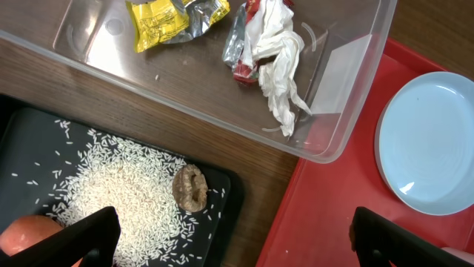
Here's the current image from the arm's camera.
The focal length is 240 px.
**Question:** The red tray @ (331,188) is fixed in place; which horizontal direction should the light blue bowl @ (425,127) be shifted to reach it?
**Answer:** left

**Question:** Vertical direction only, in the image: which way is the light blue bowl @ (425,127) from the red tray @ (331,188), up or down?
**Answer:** up

